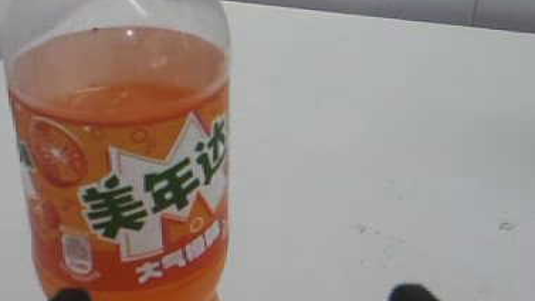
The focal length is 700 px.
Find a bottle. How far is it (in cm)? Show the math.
Pixel: (118, 41)
Opposite edges: (20, 154), (226, 154)
Apparent size = 226 − 20 = 206 px
Real size ≈ 5.4 cm
Depth = focal length × real size / apparent size = 700 × 5.4 / 206 = 18.3 cm
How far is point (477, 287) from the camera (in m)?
0.350
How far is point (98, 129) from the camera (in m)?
0.168
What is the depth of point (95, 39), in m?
0.171
